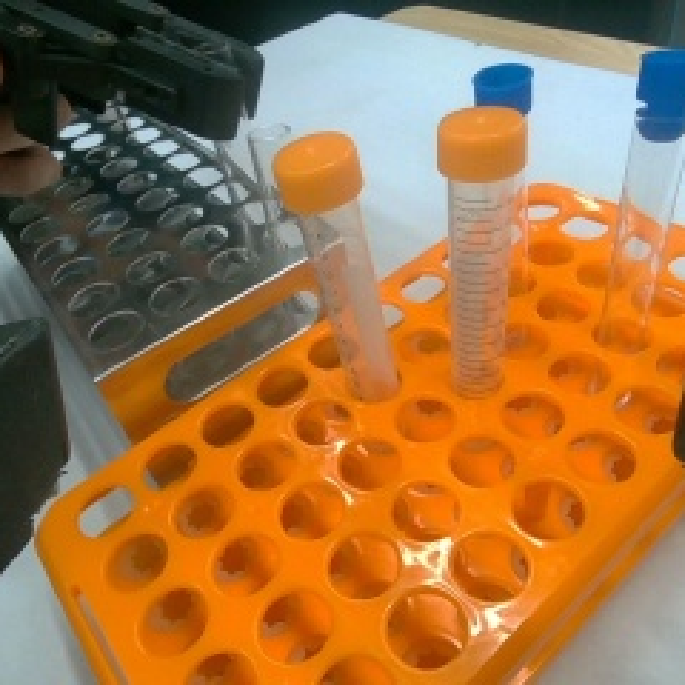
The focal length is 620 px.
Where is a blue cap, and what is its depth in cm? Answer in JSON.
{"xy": [672, 84], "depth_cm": 15.4}
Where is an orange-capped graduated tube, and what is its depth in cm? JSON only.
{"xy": [318, 172], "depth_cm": 14.3}
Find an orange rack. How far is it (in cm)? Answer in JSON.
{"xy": [323, 538], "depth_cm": 16.5}
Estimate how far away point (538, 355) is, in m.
0.206
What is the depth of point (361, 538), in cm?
16.6
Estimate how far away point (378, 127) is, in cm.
44.7
